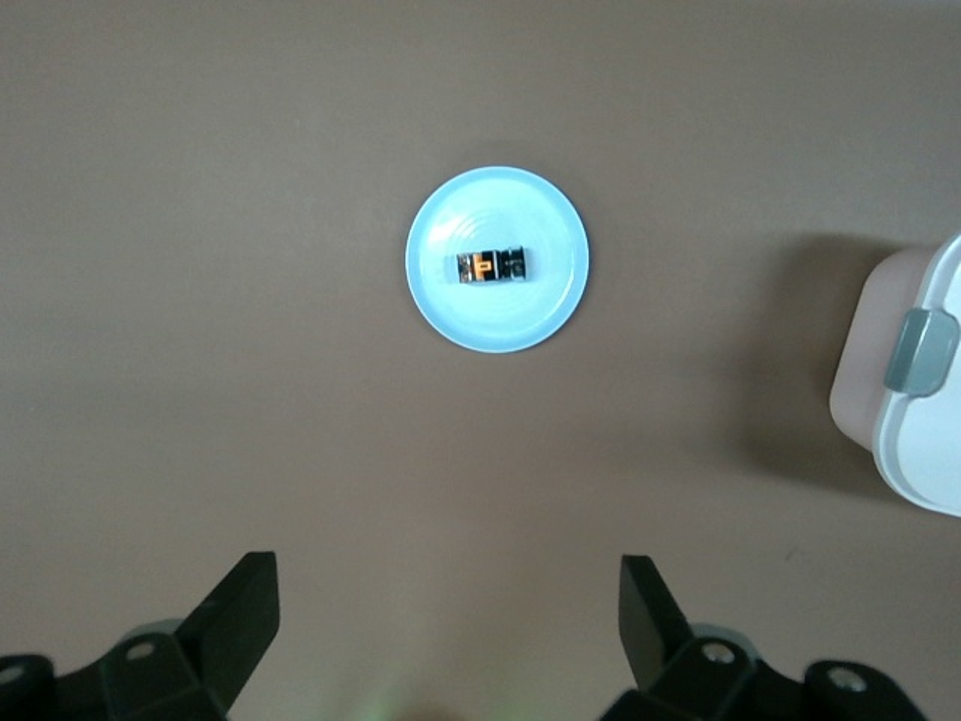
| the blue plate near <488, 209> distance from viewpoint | 58.9 cm. |
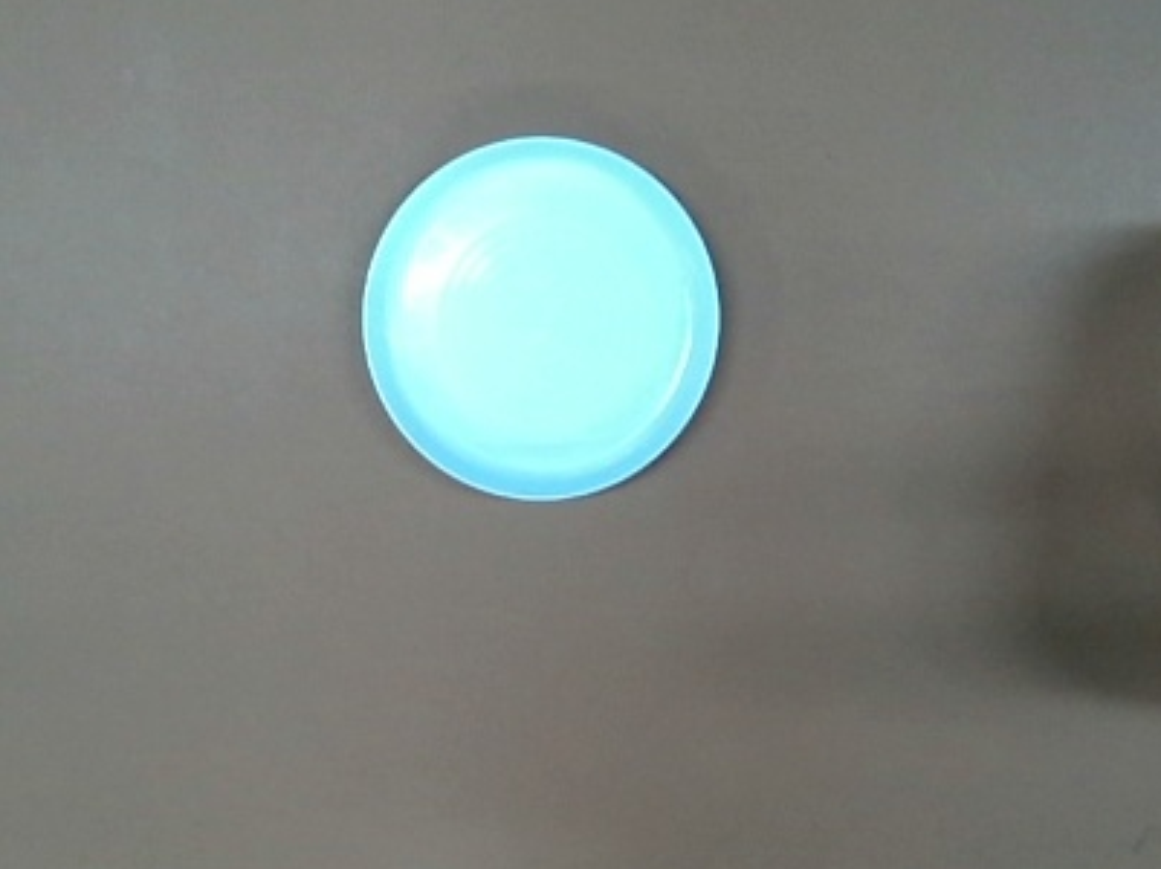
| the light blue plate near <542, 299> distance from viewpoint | 58.8 cm. |
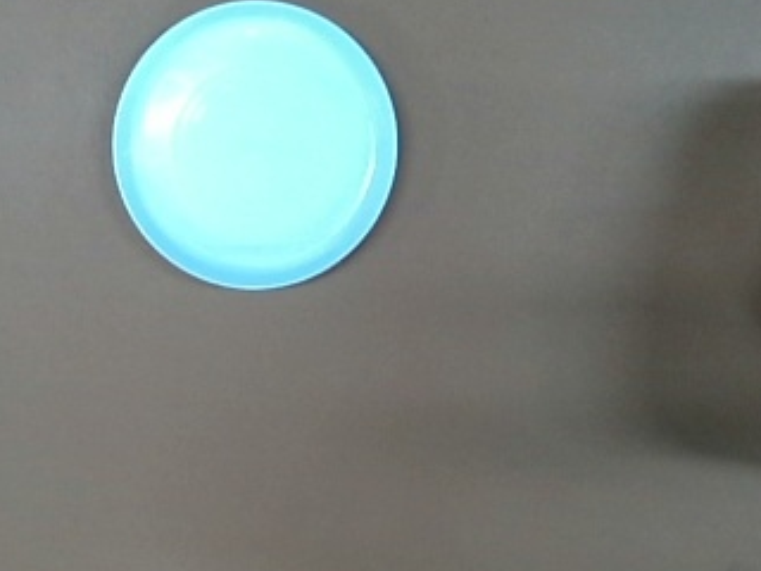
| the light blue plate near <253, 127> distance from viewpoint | 60.6 cm. |
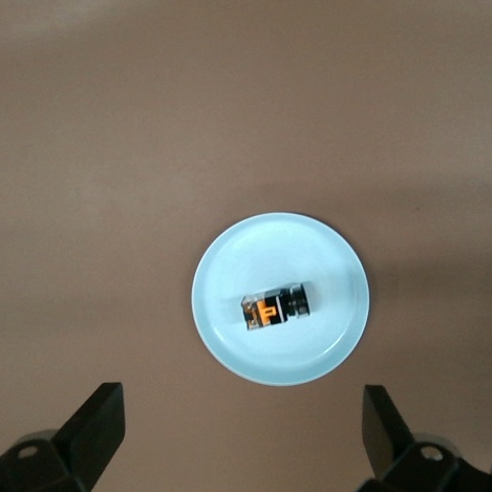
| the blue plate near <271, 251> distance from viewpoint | 42.9 cm. |
